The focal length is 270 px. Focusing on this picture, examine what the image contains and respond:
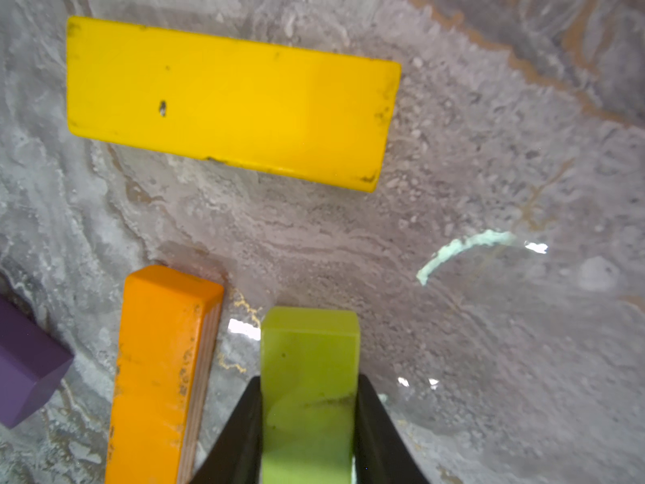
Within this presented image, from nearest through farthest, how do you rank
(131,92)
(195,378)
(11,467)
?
1. (131,92)
2. (195,378)
3. (11,467)

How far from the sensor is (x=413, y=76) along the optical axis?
79mm

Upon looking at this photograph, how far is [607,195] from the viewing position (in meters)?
0.083

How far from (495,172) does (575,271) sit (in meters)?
0.037

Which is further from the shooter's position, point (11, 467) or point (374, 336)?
point (11, 467)

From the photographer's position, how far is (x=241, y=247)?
3.67 inches

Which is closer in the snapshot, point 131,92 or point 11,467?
point 131,92

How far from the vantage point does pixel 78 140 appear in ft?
0.294

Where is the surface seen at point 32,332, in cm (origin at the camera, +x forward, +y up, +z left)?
(10.3, -3.4, 11.7)

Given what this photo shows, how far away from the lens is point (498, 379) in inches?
3.77

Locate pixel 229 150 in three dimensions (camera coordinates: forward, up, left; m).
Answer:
(0.072, 0.023, 0.025)

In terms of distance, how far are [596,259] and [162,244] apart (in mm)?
140

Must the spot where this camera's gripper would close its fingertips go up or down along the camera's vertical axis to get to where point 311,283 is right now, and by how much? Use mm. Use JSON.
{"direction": "up", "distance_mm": 36}

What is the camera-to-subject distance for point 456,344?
9.5 cm

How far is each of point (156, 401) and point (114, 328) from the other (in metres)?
0.034

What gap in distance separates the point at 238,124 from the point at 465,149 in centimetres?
6.5

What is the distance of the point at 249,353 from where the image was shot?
0.333 ft

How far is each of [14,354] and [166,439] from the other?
64 mm

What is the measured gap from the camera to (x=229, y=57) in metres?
0.067

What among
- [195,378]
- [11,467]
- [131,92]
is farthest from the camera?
[11,467]

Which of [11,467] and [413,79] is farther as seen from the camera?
[11,467]

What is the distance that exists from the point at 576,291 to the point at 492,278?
0.024 metres

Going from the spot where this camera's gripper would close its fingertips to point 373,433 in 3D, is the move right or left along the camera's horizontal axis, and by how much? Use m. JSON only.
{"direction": "right", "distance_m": 0.018}

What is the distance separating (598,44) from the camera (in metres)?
0.075

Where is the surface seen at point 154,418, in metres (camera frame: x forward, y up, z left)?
(0.094, -0.058, 0.060)

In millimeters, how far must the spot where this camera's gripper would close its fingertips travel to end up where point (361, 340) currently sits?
26

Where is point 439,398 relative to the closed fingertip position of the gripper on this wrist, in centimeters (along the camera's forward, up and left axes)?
(0.3, -0.2, -4.6)
